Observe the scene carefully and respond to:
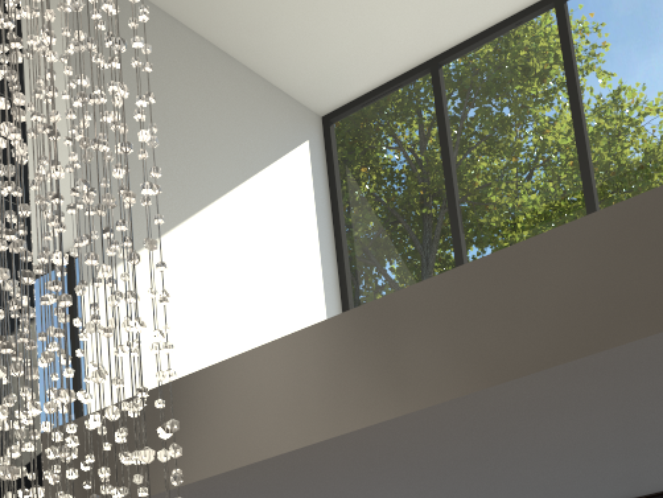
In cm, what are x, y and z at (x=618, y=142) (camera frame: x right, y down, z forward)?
(163, -57, 691)

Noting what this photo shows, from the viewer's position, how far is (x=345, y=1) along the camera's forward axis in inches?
289

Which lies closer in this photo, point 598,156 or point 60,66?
point 60,66

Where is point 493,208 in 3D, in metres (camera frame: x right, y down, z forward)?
(0.98, -0.22, 7.28)

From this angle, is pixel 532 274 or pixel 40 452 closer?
pixel 532 274

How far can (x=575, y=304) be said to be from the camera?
4.09m

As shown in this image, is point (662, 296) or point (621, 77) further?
point (621, 77)

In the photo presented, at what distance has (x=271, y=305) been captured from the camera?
23.2 feet

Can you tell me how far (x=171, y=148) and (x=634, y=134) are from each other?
8.58 feet

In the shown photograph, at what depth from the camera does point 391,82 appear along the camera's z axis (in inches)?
317

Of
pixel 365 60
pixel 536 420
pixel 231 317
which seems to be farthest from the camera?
pixel 365 60

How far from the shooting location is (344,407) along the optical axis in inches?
179

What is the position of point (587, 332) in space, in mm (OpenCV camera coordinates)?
(882, 288, 4023)

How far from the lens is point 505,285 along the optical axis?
4.28 metres

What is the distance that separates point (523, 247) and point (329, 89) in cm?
398

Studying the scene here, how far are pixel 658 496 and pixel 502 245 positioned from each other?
1.88m

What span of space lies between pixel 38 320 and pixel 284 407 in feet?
4.64

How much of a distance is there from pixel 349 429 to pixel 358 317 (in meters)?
0.45

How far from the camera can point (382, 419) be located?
442cm

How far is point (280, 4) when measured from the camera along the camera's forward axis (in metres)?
7.29

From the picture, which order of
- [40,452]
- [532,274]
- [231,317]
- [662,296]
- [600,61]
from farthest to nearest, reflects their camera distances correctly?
[600,61] > [231,317] > [40,452] > [532,274] > [662,296]

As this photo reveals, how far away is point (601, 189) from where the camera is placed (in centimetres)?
687

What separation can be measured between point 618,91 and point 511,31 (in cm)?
91
